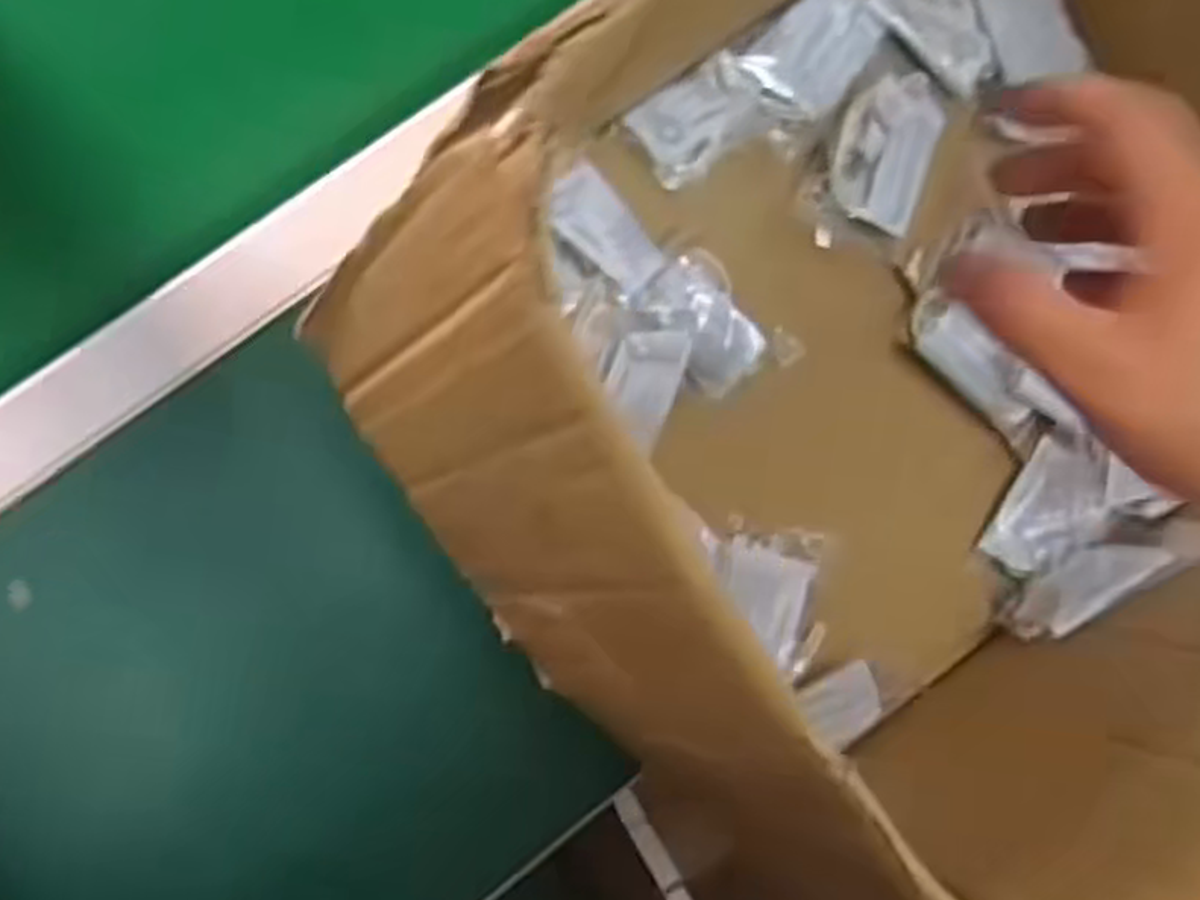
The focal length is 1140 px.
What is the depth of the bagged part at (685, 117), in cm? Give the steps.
Edge pixels: (651, 165), (757, 97)
True size: about 6.3 cm
Apparent size = sqrt((757 - 651)^2 + (165 - 97)^2) = 126 px
Distance from the camera = focal length * true size / apparent size = 1140 * 6.3 / 126 = 57.0 cm
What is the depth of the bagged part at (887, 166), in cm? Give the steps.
Edge pixels: (918, 71), (865, 226)
True size: about 8.4 cm
Apparent size = sqrt((918 - 865)^2 + (226 - 71)^2) = 164 px
Distance from the camera = focal length * true size / apparent size = 1140 * 8.4 / 164 = 58.4 cm
